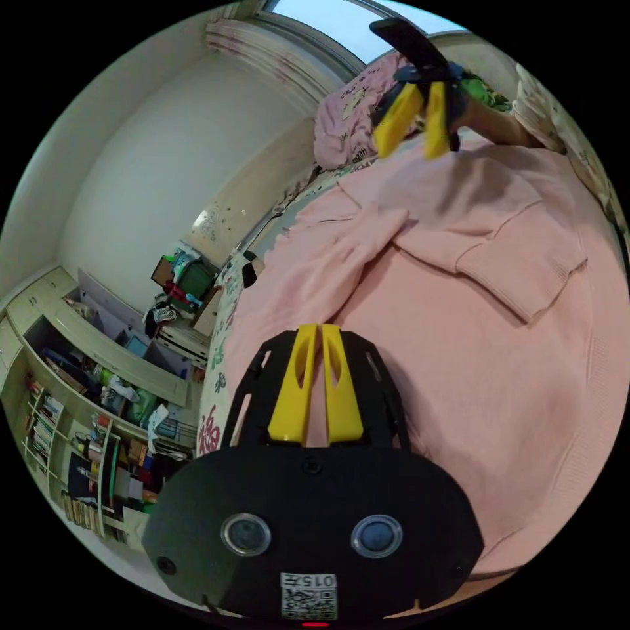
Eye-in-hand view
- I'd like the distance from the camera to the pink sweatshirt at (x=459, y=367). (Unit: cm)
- ~11.8 centimeters
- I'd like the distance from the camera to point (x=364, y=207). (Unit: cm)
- ~33.9 centimeters
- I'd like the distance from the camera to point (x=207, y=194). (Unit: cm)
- ~169.6 centimeters
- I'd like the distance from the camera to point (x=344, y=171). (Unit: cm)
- ~84.9 centimeters
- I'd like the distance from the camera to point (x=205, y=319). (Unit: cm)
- ~177.8 centimeters
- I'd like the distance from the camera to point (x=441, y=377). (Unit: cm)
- ~12.5 centimeters
